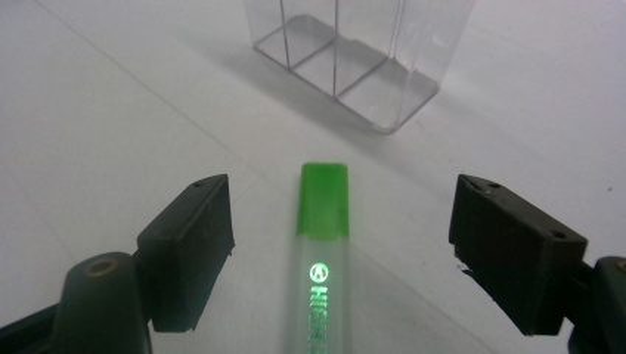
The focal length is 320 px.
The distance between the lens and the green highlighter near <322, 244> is 141 mm.
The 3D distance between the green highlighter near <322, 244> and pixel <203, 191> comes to 69 mm.
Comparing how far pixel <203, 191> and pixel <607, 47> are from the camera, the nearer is pixel <203, 191>.
